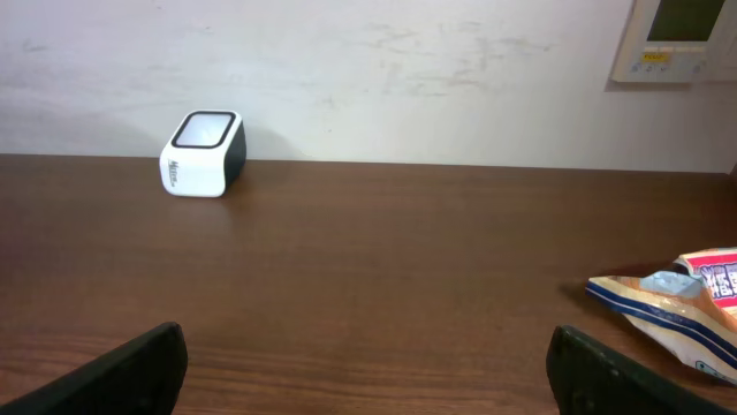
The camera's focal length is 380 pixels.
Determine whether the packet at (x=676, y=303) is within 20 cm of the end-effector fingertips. Nope.
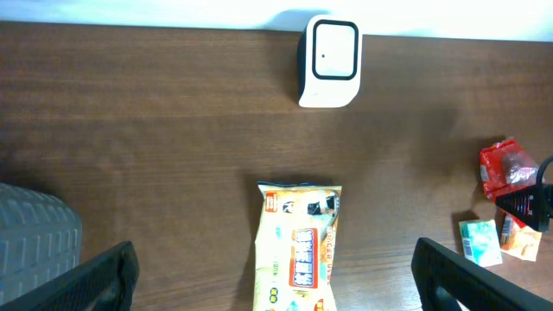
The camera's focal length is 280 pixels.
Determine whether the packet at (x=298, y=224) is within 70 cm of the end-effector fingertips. Yep.
